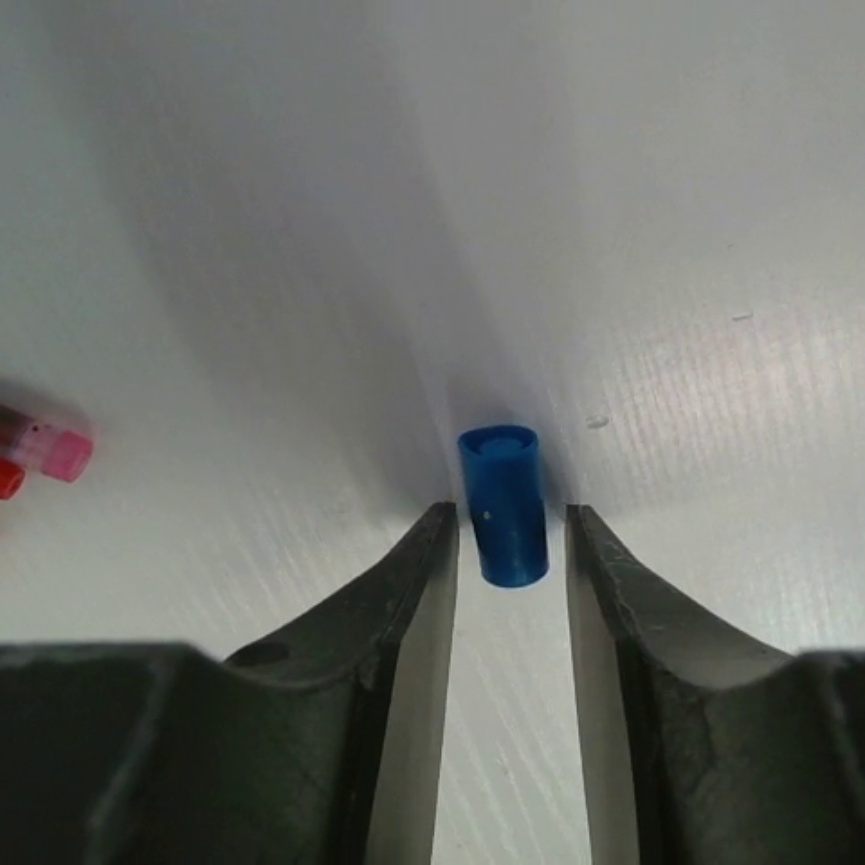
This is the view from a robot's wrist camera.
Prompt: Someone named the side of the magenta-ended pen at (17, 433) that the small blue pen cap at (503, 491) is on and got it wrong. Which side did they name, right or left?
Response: left

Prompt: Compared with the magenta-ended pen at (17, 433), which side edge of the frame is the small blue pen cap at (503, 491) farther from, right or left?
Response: left

